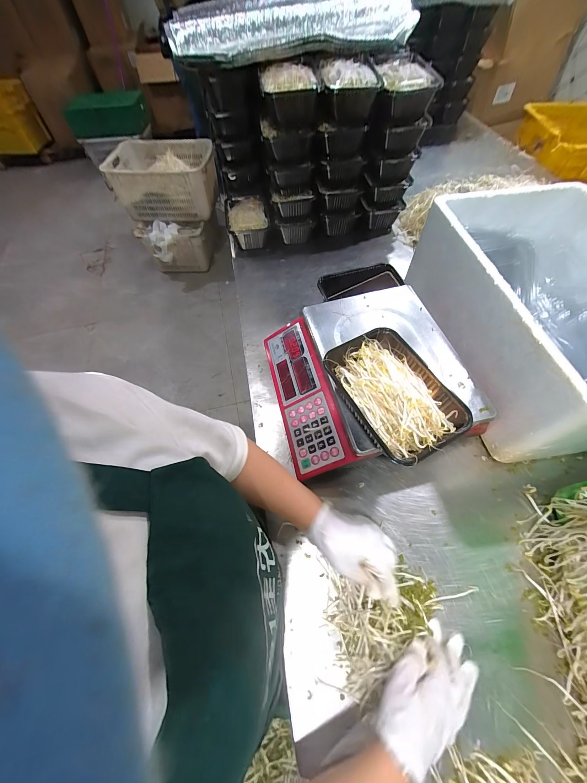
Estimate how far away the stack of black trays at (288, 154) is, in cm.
70.0
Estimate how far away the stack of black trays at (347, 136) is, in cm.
71.6
